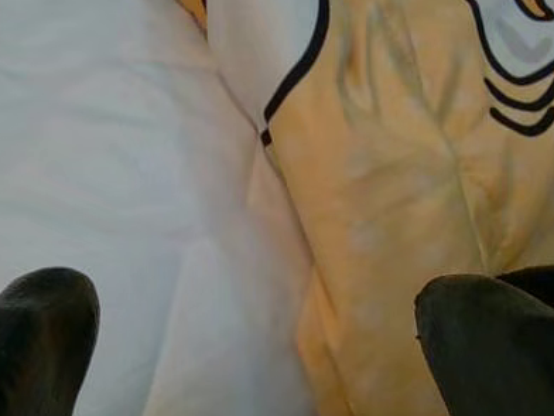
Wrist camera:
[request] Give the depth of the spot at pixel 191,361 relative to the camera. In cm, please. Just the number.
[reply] 22.4
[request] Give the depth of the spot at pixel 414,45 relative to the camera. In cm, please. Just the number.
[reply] 28.9
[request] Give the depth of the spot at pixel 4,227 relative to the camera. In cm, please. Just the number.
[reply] 23.2
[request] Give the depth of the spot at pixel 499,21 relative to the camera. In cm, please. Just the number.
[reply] 31.6
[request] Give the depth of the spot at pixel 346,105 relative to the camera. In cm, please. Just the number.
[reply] 22.5
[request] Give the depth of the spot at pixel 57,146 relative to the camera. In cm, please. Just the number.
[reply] 26.2
